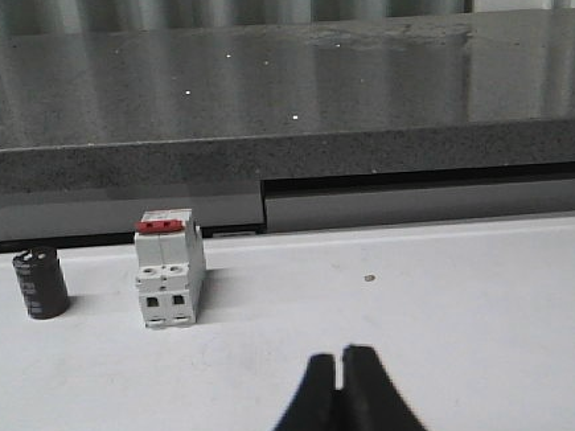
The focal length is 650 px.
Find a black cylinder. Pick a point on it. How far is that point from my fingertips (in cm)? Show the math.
Where the fingertips would meet: pixel (352, 401), depth ~ 11.7 cm
Black cylinder: pixel (38, 274), depth ~ 47.0 cm
Ahead = object depth - fingertip depth = 47.0 - 11.7 = 35.3 cm
Right of the fingertips ~ -21.5 cm
Down from the fingertips ~ 0.5 cm
Straight-line distance = sqrt(ahead**2 + right**2 + down**2) = sqrt(35.3**2 + (-21.5)**2 + 0.5**2) = 41.3 cm
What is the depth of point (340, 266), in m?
0.534
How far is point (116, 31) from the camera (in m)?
1.078
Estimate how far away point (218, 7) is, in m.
1.047
